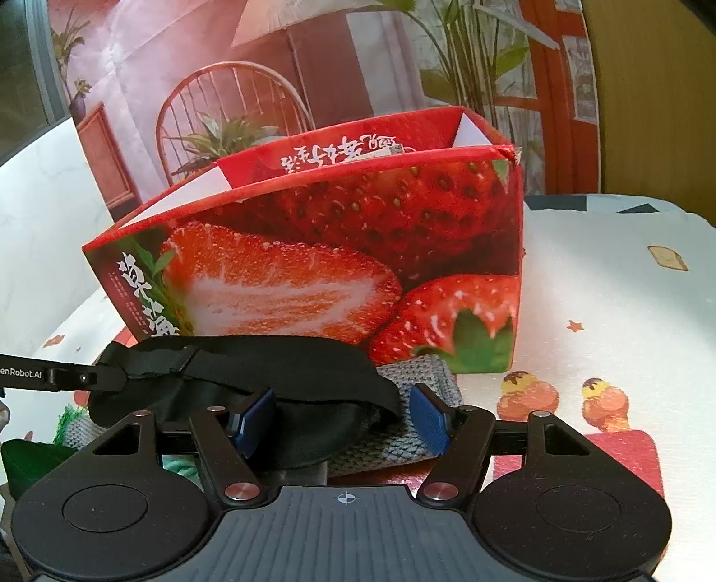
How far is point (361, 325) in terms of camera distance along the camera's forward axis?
185 millimetres

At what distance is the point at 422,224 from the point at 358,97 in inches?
19.09

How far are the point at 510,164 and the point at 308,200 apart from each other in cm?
8.8

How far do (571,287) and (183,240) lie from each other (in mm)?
278

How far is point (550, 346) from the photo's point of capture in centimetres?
19.1

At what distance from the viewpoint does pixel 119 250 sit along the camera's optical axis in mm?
195

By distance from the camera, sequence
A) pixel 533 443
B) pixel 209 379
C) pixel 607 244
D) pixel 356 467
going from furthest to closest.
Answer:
pixel 607 244
pixel 209 379
pixel 356 467
pixel 533 443

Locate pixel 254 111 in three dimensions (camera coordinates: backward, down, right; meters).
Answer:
(-0.572, -0.353, -0.196)

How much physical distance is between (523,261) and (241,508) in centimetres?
29.2

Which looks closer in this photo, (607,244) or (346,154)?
(607,244)

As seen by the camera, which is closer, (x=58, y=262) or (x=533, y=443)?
(x=533, y=443)

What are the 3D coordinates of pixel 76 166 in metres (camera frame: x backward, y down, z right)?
(-0.829, -0.471, -0.993)

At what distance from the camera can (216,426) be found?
0.258 feet

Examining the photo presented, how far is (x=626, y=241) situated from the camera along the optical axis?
0.27 metres

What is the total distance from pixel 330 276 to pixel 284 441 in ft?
0.27

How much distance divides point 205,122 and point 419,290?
673mm

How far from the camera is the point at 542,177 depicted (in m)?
0.49

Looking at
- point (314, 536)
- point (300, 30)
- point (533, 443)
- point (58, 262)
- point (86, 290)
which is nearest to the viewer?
point (314, 536)

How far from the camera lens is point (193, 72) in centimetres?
53.5

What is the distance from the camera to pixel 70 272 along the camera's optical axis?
0.91 m

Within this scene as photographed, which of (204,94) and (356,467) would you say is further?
(204,94)

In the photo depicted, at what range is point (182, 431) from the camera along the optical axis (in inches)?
3.09

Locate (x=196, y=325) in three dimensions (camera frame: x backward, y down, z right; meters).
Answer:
(-0.220, 0.024, -0.114)
